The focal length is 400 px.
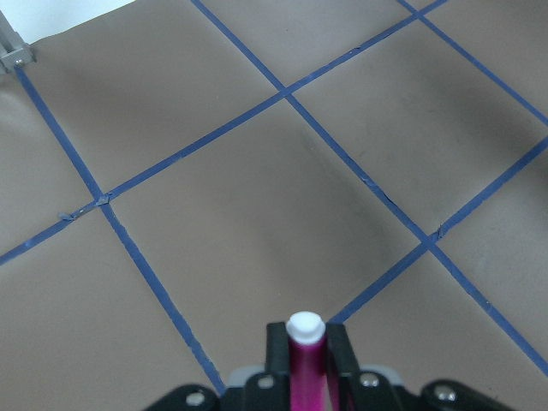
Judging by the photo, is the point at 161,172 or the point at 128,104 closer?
the point at 161,172

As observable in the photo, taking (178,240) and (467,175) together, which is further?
(467,175)

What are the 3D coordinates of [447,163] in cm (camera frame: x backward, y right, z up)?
(-45.5, 19.6, 4.9)

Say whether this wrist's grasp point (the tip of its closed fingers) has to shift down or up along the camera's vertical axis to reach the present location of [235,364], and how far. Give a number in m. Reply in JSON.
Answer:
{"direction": "down", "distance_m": 0.084}

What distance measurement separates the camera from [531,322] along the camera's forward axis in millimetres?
385

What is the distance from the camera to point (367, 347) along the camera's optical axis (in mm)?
367

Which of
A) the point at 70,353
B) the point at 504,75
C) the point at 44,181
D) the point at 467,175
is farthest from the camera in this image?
the point at 504,75

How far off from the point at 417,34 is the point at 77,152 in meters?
0.45

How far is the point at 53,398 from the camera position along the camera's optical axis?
335mm

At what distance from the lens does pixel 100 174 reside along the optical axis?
0.42 metres

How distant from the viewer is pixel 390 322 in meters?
0.38

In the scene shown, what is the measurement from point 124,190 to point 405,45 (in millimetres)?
398

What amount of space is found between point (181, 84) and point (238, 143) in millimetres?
108

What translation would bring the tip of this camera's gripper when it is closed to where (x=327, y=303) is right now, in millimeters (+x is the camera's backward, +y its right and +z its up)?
(-221, 38, -36)

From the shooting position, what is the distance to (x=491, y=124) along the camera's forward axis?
0.48m

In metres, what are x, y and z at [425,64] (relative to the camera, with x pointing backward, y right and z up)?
(-0.514, 0.193, 0.182)

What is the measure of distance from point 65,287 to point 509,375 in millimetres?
420

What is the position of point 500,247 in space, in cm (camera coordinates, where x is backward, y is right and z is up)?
(-41.6, 23.5, -4.3)

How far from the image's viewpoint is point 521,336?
379 millimetres

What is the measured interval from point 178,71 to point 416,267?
0.35 m

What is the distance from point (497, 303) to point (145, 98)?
44.0cm

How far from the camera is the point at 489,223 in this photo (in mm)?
427

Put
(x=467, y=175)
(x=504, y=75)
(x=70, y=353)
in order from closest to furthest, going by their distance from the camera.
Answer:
(x=70, y=353)
(x=467, y=175)
(x=504, y=75)

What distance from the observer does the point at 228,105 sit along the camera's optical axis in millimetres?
470

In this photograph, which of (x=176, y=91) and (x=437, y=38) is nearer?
(x=176, y=91)

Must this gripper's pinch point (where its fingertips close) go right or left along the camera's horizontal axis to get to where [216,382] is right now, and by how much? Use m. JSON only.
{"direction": "left", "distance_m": 0.064}

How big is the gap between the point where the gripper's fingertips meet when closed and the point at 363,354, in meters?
0.23
